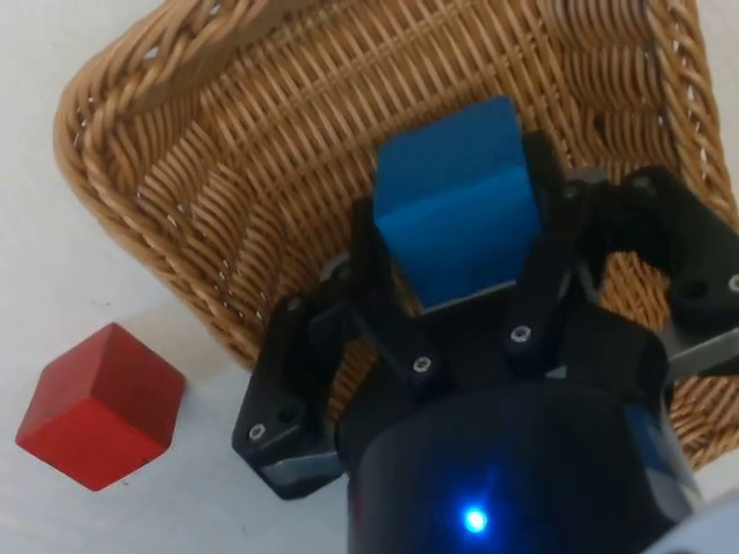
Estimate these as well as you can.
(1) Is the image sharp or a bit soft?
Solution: A bit soft
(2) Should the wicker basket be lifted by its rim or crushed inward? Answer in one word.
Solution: Rim
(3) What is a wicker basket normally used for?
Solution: Holding or carrying things
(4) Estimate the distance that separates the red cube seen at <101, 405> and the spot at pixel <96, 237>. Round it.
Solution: Around 0.07 m, point to point.
